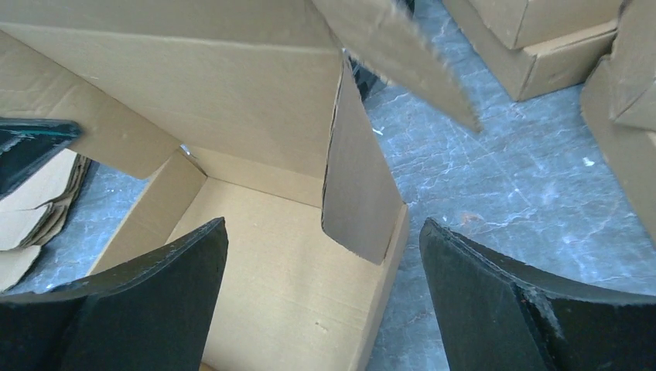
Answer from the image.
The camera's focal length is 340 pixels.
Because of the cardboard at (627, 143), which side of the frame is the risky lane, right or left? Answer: Right.
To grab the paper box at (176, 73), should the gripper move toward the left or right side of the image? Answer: Left.
